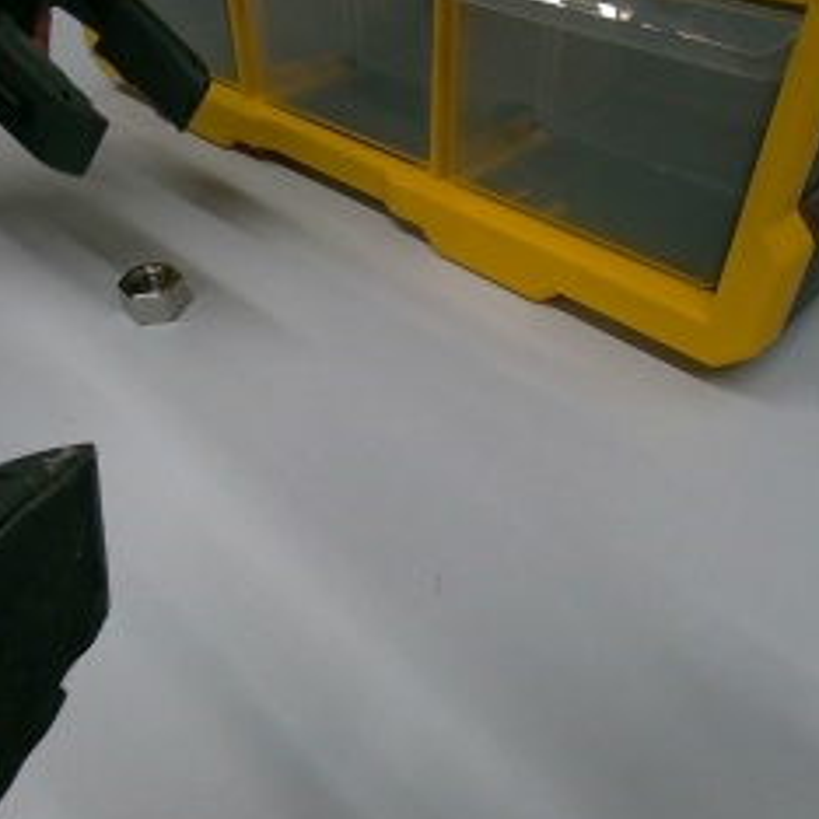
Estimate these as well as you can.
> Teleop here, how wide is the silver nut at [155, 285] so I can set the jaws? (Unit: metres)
0.023m.
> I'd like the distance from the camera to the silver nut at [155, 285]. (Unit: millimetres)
273mm.
